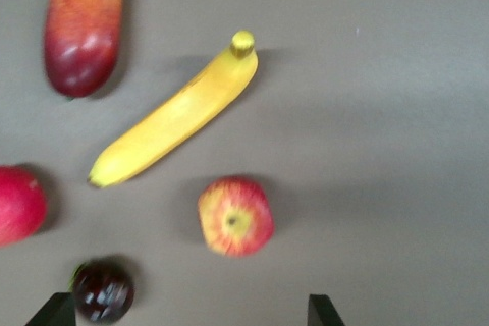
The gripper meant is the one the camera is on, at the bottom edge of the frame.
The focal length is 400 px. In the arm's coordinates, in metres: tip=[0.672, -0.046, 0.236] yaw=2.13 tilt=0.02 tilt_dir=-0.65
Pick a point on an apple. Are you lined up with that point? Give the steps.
Apple: pixel (235, 215)
Where the gripper would land: (208, 219)
Offset right in the image ≈ 0.023 m
Offset up in the image ≈ 0.003 m
Image right, in the arm's axes = (cos(yaw), sin(yaw)) = (cos(2.13), sin(2.13)) = (-0.531, 0.848)
Image up, in the arm's axes = (-sin(yaw), cos(yaw)) = (-0.848, -0.531)
Move = offset right · image right + offset up · image up = 0.023 · (-0.531, 0.848) + 0.003 · (-0.848, -0.531) = (-0.015, 0.018) m
Target = tip + move = (0.672, -0.046) + (-0.015, 0.018) = (0.657, -0.028) m
Length of the move = √((-0.015)² + 0.018²) = 0.023 m
Lined up (within 0.02 m)? 0.023 ≥ 0.02, so no
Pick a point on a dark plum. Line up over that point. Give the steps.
Dark plum: pixel (102, 291)
Where the gripper would land: (208, 219)
Offset right in the image ≈ -0.100 m
Offset up in the image ≈ -0.072 m
Image right, in the arm's axes = (cos(yaw), sin(yaw)) = (cos(2.13), sin(2.13)) = (-0.531, 0.848)
Image up, in the arm's axes = (-sin(yaw), cos(yaw)) = (-0.848, -0.531)
Move = offset right · image right + offset up · image up = -0.100 · (-0.531, 0.848) + (-0.072) · (-0.848, -0.531) = (0.114, -0.047) m
Target = tip + move = (0.672, -0.046) + (0.114, -0.047) = (0.786, -0.093) m
Length of the move = √(0.114² + (-0.047)²) = 0.123 m
Lined up before moving (within 0.02 m)? 0.123 ≥ 0.02, so no
